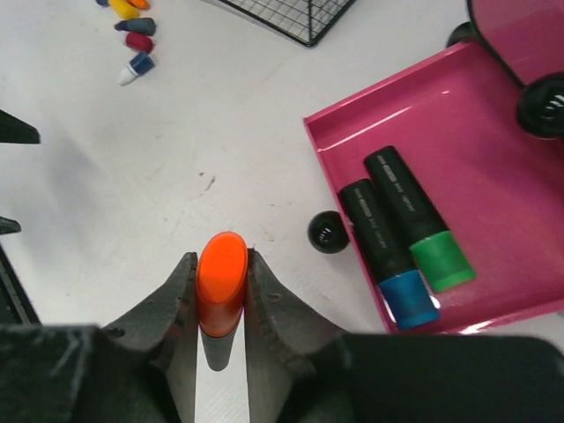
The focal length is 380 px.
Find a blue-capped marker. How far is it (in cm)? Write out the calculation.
Position in the image: (392, 270)
Edges: (351, 183), (419, 325)
Size in the image = √((419 - 351)² + (325 - 183)²) = 157 px
Real size ≈ 10.3 cm
Depth = focal length × real size / size in the image = 380 × 10.3 / 157 = 24.9 cm
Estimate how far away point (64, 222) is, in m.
0.44
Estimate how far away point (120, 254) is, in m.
0.40
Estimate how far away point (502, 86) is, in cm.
24.8
